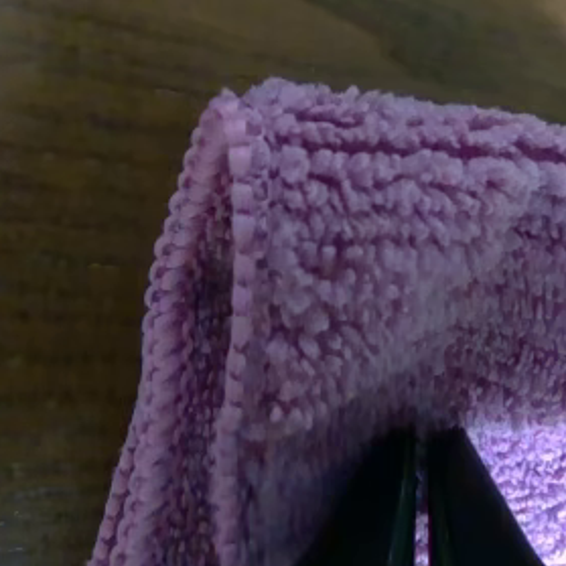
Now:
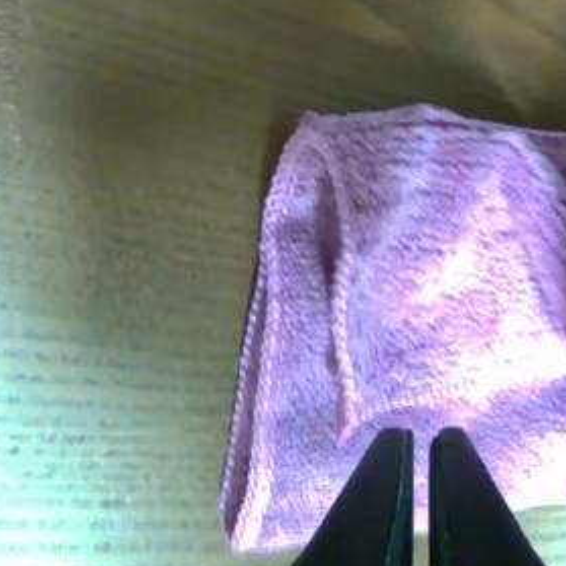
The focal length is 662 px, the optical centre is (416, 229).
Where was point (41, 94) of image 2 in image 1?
out of view
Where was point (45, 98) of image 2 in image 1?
out of view
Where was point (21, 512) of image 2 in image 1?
out of view
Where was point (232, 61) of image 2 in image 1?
out of view
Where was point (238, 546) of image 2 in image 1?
out of view
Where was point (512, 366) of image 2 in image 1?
out of view
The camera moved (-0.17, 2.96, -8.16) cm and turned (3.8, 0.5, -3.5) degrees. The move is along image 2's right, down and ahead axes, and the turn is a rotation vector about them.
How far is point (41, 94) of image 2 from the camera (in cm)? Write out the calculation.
Same point in image 1: out of view, so can't triangulate
Estimated depth ~ 13.3 cm
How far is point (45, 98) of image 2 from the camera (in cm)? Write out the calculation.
Same point in image 1: out of view, so can't triangulate
Estimated depth ~ 13.4 cm
